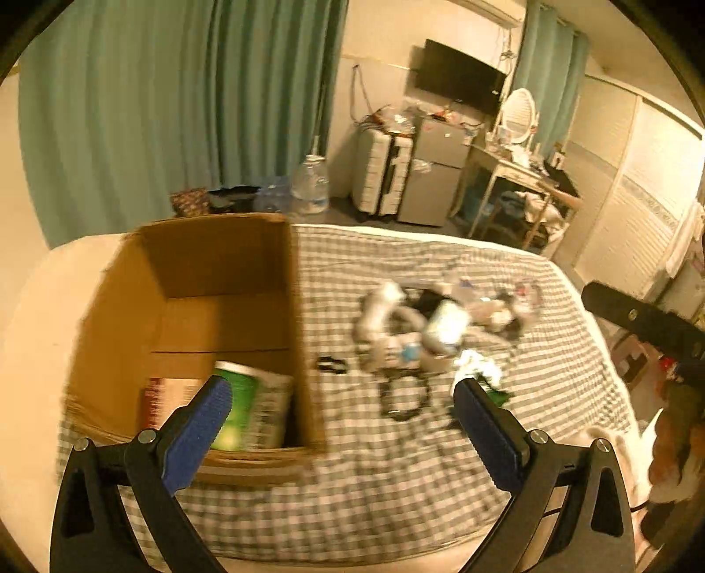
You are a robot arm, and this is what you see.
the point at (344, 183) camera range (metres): 1.938
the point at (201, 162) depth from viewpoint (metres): 1.548
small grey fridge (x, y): (434, 176)
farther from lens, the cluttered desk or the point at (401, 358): cluttered desk
